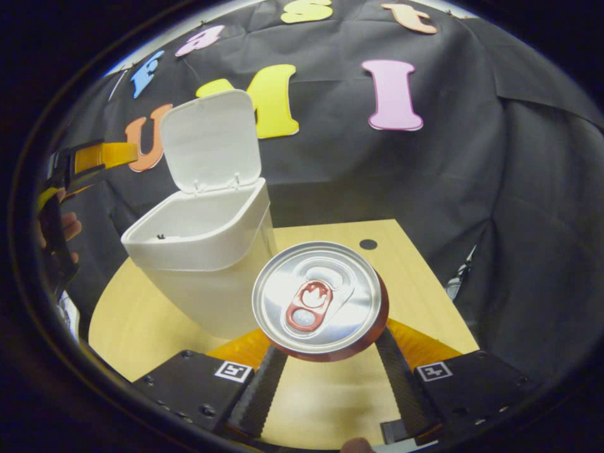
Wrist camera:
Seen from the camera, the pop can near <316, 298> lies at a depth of 9 centimetres.
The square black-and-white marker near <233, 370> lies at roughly 6 centimetres from the camera.
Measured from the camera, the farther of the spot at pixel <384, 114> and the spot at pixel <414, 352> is the spot at pixel <384, 114>.
